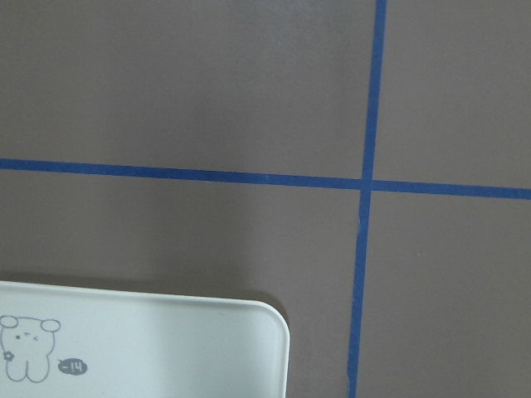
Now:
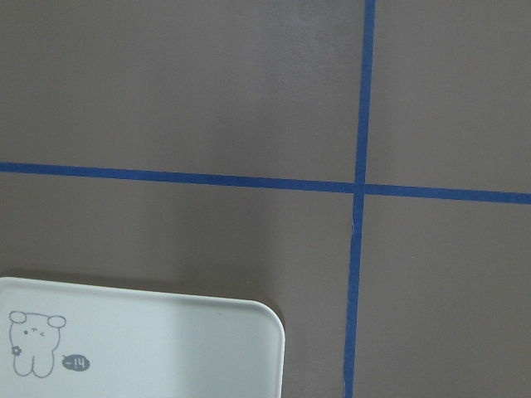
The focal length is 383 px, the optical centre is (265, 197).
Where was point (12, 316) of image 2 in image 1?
[2, 320]
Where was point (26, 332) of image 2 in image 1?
[18, 337]
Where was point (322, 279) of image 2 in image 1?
[326, 277]
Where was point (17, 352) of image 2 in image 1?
[9, 358]
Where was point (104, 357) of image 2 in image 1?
[102, 360]
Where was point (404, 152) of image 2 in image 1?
[411, 147]
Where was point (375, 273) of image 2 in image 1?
[380, 270]
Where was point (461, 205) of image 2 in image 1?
[469, 200]
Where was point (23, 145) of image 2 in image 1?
out of view
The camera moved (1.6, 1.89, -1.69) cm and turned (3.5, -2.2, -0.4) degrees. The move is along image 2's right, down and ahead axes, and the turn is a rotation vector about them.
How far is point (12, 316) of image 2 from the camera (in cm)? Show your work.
In image 1: (2, 320)
Lens distortion: small
Corrected for the turn = (2, 320) rotated by (-3.5, 2.2, 0.4) degrees = (17, 341)
Shift in y = 341 - 316 = 25 px
Pixels from centre = 341 - 197 = 144 px
Depth = (focal length × move down - pixels from centre × move ahead) / shift = (383 × 1.89 - 144 × (-1.69)) / 25 = (723.87 - (-243.36)) / 25 = 967.23 / 25 = 38.7 cm
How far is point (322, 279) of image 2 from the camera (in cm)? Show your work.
In image 1: (326, 277)
Lens distortion: small
Corrected for the turn = (326, 277) rotated by (-3.5, 2.2, 0.4) degrees = (342, 303)
Shift in y = 303 - 279 = 24 px
Pixels from centre = 303 - 197 = 106 px
Depth = (focal length × move down - pixels from centre × move ahead) / shift = (383 × 1.89 - 106 × (-1.69)) / 24 = (723.87 - (-179.14)) / 24 = 903.01 / 24 = 37.6 cm
